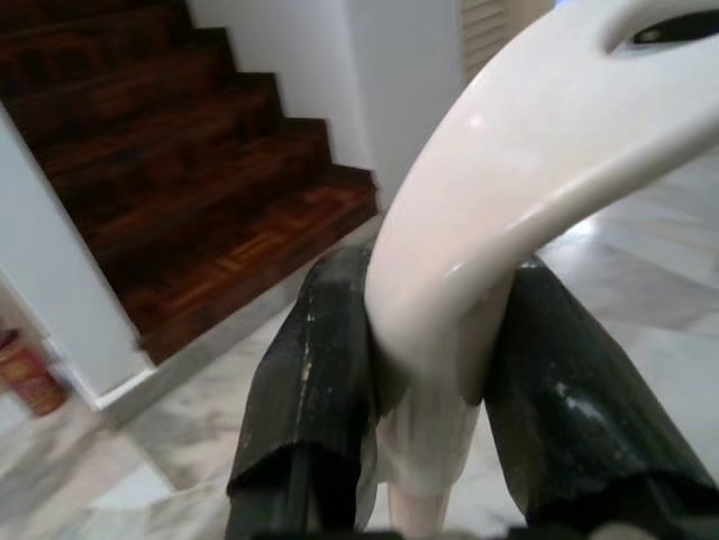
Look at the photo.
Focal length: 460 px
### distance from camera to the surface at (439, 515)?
11.8 centimetres.

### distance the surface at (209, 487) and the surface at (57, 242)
59.8 centimetres.

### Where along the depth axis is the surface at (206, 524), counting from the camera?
88.5 centimetres.

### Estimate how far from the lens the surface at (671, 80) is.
6.9 centimetres.

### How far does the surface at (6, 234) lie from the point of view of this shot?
86.9 centimetres.

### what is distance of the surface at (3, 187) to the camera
85.3 centimetres.

